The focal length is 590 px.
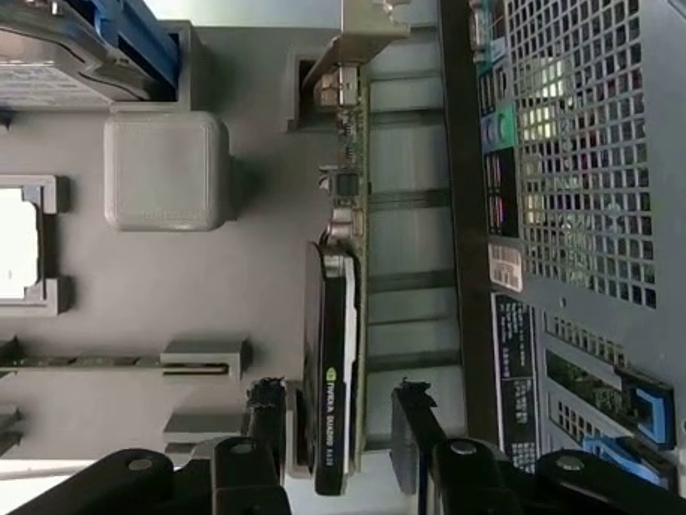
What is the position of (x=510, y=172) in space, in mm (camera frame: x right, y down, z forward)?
(68, -35, 243)

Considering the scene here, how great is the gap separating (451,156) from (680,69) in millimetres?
142

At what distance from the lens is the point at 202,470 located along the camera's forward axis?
10.6 centimetres

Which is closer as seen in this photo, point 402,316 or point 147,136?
point 147,136

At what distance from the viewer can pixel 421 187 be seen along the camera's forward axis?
289 millimetres

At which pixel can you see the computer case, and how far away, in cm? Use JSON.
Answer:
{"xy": [607, 130], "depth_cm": 16.7}

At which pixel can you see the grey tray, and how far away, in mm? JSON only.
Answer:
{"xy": [265, 265], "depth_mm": 281}

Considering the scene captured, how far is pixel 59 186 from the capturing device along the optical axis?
0.26 metres

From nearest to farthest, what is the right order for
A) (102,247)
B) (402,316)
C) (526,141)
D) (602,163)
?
(602,163), (526,141), (102,247), (402,316)

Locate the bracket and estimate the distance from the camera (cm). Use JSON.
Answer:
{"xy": [363, 18], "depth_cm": 15.7}

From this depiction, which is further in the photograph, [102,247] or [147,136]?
[102,247]

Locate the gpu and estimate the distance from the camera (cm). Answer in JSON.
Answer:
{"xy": [337, 312], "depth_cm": 20.9}

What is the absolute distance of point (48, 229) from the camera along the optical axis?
271mm

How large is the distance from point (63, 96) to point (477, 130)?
0.584 ft

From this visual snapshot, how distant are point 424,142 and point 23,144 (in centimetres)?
19.2

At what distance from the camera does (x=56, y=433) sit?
0.921ft

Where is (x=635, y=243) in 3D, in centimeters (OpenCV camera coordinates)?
(7.7, -0.4, 16.0)

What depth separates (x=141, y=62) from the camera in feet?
0.64

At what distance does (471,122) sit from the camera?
271 millimetres

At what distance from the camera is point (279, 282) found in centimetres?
28.2

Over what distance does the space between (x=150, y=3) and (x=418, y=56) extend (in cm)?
13.2
